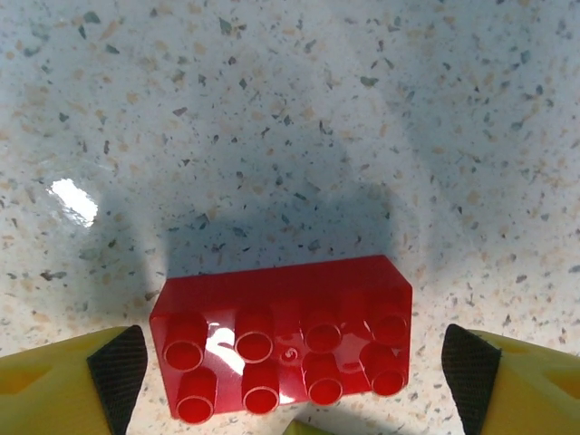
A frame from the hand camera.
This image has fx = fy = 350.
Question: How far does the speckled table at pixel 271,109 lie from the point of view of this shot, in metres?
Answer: 0.09 m

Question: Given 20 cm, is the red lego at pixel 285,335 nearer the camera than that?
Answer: Yep

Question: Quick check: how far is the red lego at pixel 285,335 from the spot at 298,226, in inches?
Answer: 1 in

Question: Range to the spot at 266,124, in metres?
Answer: 0.09 m

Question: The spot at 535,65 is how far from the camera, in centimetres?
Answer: 9 cm

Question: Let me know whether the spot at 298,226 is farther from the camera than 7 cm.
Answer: Yep

